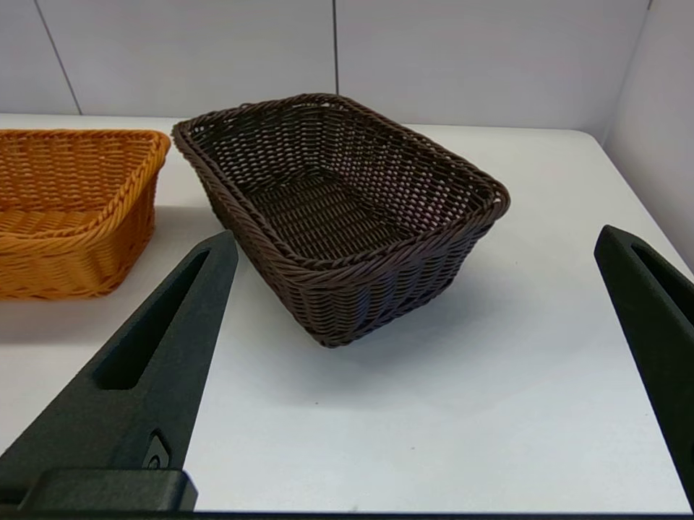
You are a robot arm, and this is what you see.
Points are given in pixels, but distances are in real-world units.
Please determine how far apart the spot at pixel column 554, row 389 and the spot at pixel column 302, row 126 are. Answer: I get 374 mm.
Depth order question: does the spot at pixel column 545, row 217 come after the spot at pixel column 308, row 376 going away from the camera? Answer: Yes.
the spot at pixel column 108, row 66 or the spot at pixel column 554, row 389 nearer to camera Answer: The spot at pixel column 554, row 389, it seems.
Find the depth of the spot at pixel column 277, row 60. Answer: 661 mm from the camera.
How far does the camera sit from the spot at pixel column 302, row 126? Answer: Around 527 mm.
Check whether the distance from the camera to the spot at pixel column 170, row 216 exceeds 240 mm. Answer: Yes.
